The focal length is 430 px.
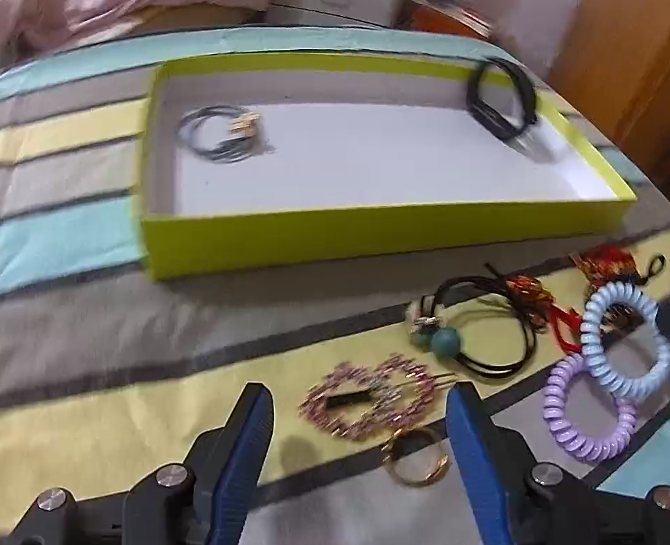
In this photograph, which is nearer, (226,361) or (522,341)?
(226,361)

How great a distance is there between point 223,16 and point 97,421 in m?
1.112

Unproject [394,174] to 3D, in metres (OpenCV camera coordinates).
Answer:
(0.033, -0.056, 0.235)

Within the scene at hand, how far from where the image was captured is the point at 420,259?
0.198m

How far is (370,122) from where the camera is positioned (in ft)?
0.877

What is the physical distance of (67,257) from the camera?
0.164 metres

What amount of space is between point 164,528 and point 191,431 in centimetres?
7.2

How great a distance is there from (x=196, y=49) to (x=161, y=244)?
0.785ft

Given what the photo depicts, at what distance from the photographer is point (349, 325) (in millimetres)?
169

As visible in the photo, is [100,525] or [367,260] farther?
[367,260]

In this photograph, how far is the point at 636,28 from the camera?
0.731 m

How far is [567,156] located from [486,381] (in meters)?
0.205

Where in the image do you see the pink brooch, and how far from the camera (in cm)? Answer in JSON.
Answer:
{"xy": [367, 399], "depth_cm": 15.0}

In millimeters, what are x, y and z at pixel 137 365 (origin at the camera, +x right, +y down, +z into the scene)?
(-73, 33, 141)

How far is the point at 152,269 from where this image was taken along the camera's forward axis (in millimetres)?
161

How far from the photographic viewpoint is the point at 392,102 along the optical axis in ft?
0.947

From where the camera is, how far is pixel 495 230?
20.4cm

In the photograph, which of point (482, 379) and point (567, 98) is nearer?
point (482, 379)
